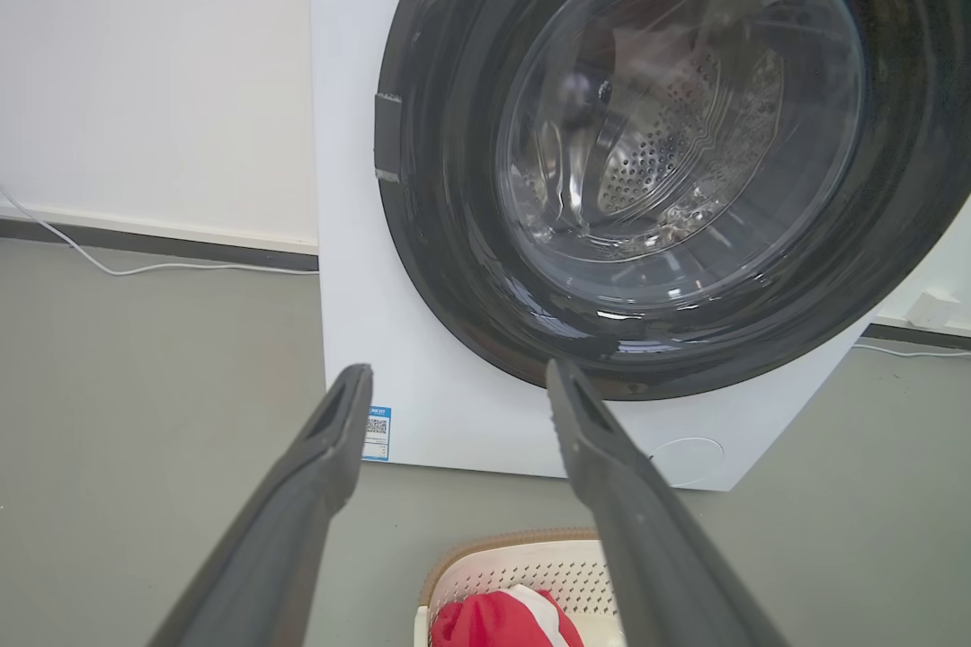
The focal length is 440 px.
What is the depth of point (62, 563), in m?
0.47
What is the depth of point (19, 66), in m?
0.82
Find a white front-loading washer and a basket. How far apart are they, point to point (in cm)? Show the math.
White front-loading washer: at (641, 182), depth ≈ 41.3 cm
Basket: at (549, 560), depth ≈ 45.4 cm
Difference across the image ≈ 38.8 cm
Depth difference = 45.4 − 41.3 = 4.1 cm
Total distance = √(difference across the image² + depth difference²) = √(38.8² + 4.1²) = 39.0 cm
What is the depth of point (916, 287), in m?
0.99
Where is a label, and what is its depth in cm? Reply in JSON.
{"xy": [381, 434], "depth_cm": 57.5}
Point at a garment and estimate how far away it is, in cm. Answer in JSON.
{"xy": [505, 618], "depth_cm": 39.3}
